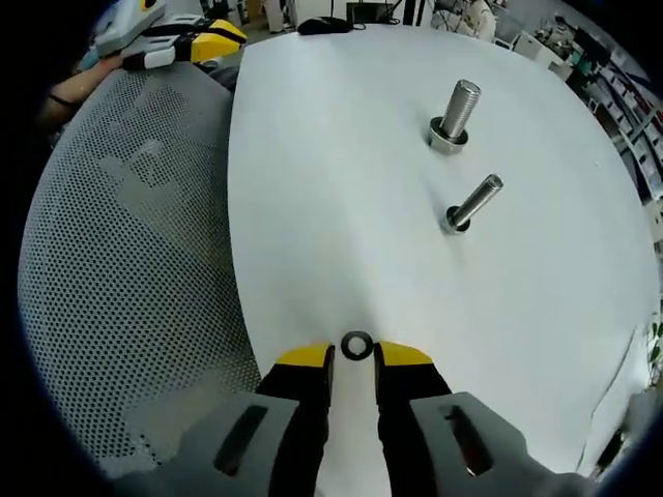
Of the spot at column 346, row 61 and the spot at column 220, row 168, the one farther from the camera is the spot at column 346, row 61.
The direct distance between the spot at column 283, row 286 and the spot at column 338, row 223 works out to 2in.
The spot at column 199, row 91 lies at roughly 7in from the camera.
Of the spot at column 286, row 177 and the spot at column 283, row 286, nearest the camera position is the spot at column 283, row 286.
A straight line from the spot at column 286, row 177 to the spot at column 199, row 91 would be 7in long.
